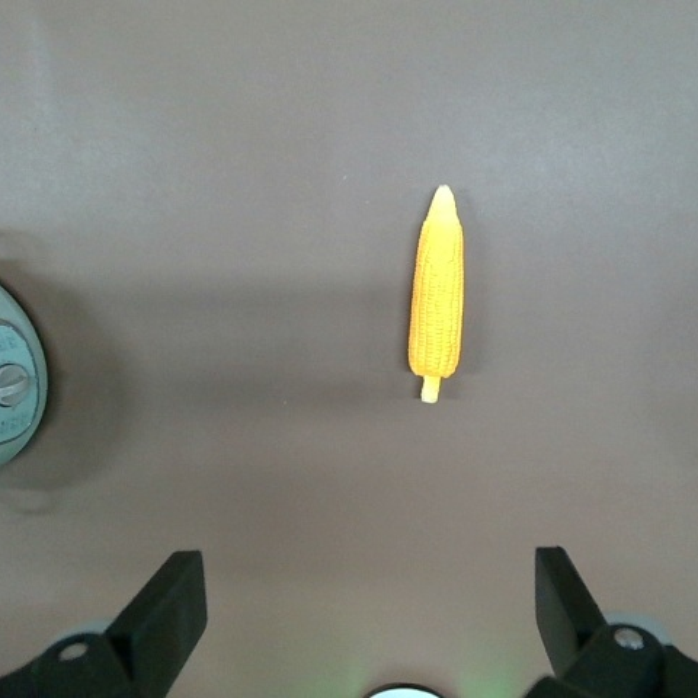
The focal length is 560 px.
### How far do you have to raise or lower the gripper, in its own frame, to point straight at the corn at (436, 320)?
Up by 4.6 centimeters.

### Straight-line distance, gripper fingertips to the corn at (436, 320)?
~37.7 centimeters.

